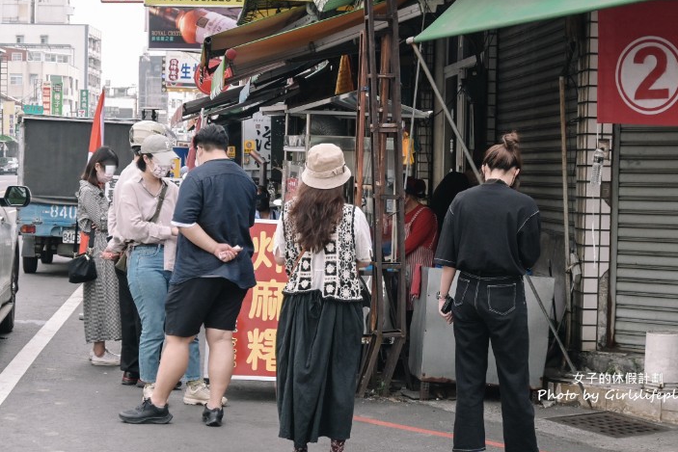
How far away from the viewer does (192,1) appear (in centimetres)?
2245

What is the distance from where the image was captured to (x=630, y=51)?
24.7ft

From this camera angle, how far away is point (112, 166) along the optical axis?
357 inches

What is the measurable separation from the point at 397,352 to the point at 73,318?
5.43m

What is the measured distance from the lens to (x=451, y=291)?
25.9ft

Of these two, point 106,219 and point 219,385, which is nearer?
point 219,385

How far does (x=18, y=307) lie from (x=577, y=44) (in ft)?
25.3

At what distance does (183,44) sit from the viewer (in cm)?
2554

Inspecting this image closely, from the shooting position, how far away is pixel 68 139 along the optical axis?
60.2 feet

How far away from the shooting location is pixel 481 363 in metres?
6.05

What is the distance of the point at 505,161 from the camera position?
19.7 feet

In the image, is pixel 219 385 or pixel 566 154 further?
pixel 566 154

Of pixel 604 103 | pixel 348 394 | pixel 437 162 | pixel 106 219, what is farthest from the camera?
pixel 437 162

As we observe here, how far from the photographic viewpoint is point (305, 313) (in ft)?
19.5

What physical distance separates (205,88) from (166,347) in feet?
21.4

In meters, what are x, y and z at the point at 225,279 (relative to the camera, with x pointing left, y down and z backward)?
(0.69, 0.32, -6.63)

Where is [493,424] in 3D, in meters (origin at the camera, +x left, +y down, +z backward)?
(-1.04, 1.34, -7.42)

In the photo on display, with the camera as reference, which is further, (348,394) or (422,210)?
(422,210)

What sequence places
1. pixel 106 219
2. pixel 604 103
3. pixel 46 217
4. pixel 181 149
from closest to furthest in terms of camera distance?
pixel 604 103
pixel 106 219
pixel 46 217
pixel 181 149

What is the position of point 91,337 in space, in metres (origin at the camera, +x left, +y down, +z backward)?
(2.04, 0.92, -9.02)

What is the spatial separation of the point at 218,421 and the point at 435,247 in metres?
3.09

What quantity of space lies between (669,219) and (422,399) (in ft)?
7.49

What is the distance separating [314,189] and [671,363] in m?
3.13
